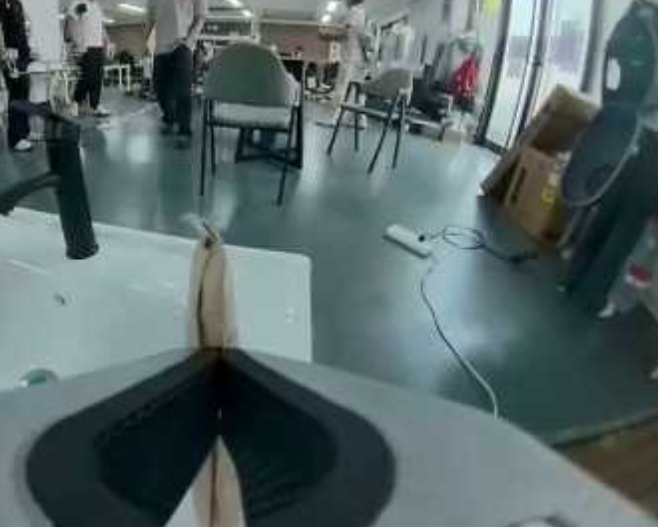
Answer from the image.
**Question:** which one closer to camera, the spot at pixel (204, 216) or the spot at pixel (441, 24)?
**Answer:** The spot at pixel (204, 216)

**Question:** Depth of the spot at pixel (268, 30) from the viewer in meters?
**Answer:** Around 4.84 m

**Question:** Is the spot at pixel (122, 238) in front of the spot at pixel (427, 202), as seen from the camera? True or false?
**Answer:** True

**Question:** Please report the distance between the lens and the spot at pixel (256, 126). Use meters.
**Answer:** Around 1.39 m

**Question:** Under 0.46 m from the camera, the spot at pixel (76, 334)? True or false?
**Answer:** True

